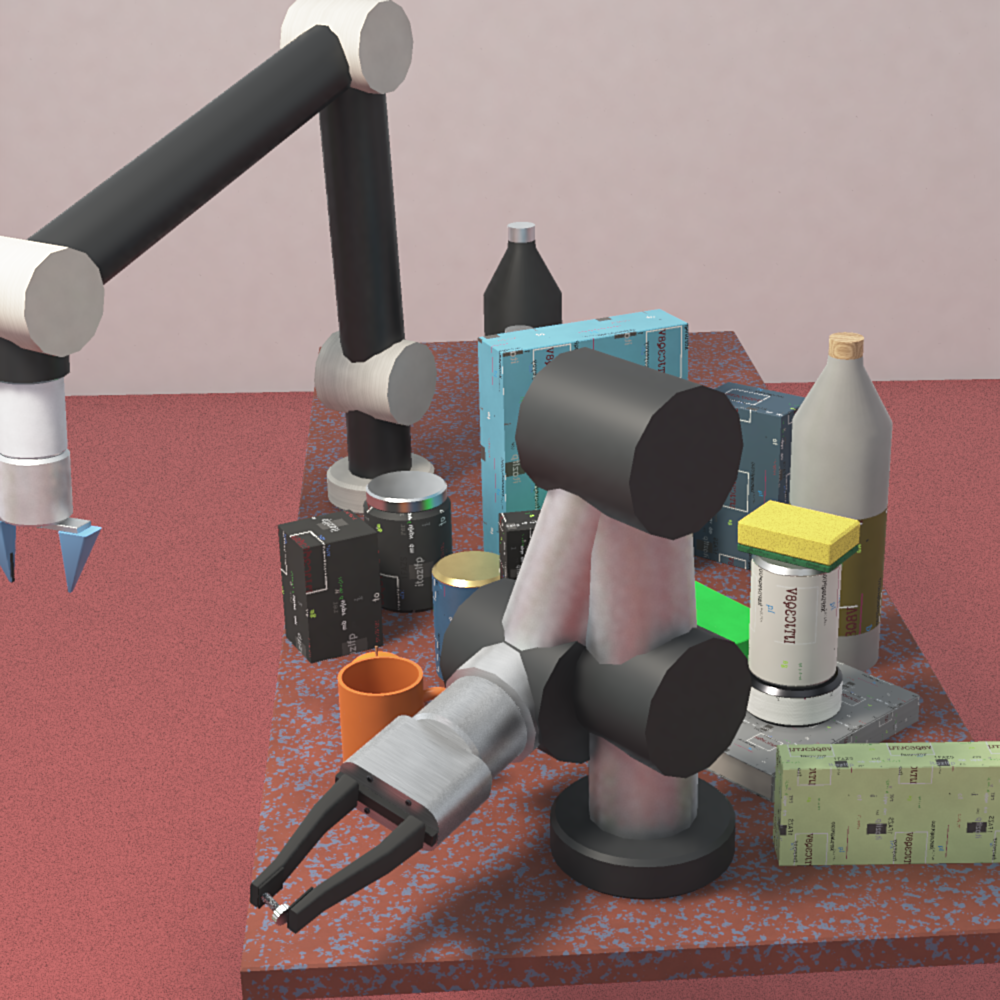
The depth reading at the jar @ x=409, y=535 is 1.79 metres.
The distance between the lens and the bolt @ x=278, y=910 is 1.19 metres.
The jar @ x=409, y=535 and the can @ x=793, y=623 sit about 0.44 metres from each other.
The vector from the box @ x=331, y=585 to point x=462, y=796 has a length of 0.47 metres.
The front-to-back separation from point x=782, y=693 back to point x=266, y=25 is 2.68 metres.
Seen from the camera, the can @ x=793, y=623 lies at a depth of 1.51 metres.
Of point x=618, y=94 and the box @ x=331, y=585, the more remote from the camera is point x=618, y=94.
